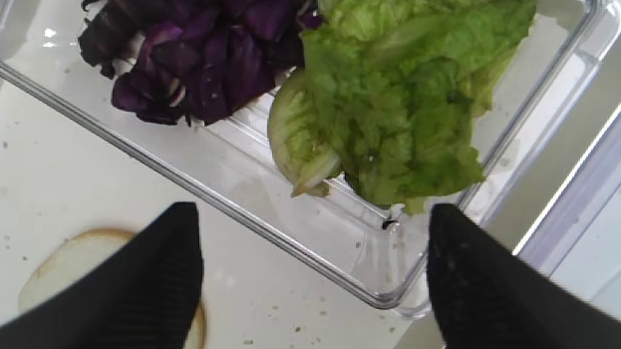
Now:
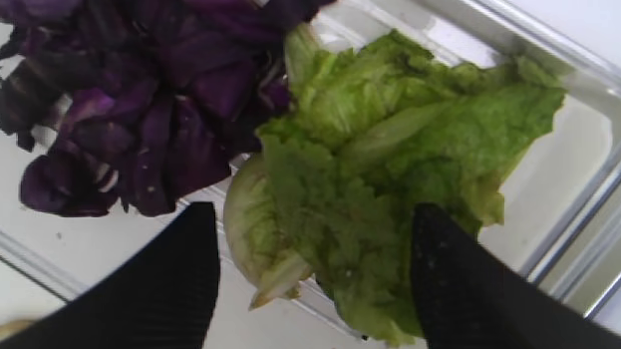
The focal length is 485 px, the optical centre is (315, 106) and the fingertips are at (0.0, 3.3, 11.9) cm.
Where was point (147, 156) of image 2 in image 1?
[210, 70]
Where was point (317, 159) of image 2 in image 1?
[345, 56]
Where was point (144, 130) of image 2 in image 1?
[206, 52]
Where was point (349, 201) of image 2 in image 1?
[371, 92]
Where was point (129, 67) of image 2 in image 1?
out of view
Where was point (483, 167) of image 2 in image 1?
[475, 65]
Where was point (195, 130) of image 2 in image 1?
[248, 48]
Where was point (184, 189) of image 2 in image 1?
[239, 100]
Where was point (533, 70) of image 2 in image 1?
out of view
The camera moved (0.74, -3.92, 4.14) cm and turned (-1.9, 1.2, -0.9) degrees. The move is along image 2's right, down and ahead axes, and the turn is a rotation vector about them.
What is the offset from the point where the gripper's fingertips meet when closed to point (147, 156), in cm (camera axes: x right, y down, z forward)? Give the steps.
In image 1: (210, 70)
Lens distortion: small
Without the rotation = (210, 70) rotated by (1.9, -1.2, 0.9) degrees = (200, 52)
Parallax in y = 52 - 156 = -104 px
Pixels from centre = 52 - 106 = -54 px
Depth = (focal length · move down - pixels from centre · move ahead) / parallax = (485 · (-3.92) - (-54) · 4.14) / (-104) = (-1901.2 - (-223.56)) / (-104) = -1677.64 / (-104) = 16.1 cm
Right of the camera = (x - centre x) · depth / focal length = (147 - 315) · 16.1 / 485 = -5.6 cm
Down from the camera = (y - centre y) · depth / focal length = (156 - 106) · 16.1 / 485 = 1.7 cm
From the fingertips = (right, down, depth) - fingertips = (-5.6, 1.7, 16.1) - (0.0, 3.3, 11.9) = (-5.6, -1.6, 4.2) cm
Is that point where the fingertips would close? no
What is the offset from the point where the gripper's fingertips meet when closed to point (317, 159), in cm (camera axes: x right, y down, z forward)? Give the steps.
In image 1: (345, 56)
Lens distortion: small
Without the rotation = (345, 56) rotated by (1.9, -1.2, 0.9) degrees = (336, 40)
Parallax in y = 40 - 159 = -119 px
Pixels from centre = 40 - 106 = -66 px
Depth = (focal length · move down - pixels from centre · move ahead) / parallax = (485 · (-3.92) - (-66) · 4.14) / (-119) = (-1901.2 - (-273.24)) / (-119) = -1627.96 / (-119) = 13.7 cm
Right of the camera = (x - centre x) · depth / focal length = (317 - 315) · 13.7 / 485 = 0.1 cm
Down from the camera = (y - centre y) · depth / focal length = (159 - 106) · 13.7 / 485 = 1.5 cm
From the fingertips = (right, down, depth) - fingertips = (0.1, 1.5, 13.7) - (0.0, 3.3, 11.9) = (0.1, -1.8, 1.8) cm
Is that point where the fingertips would close? no
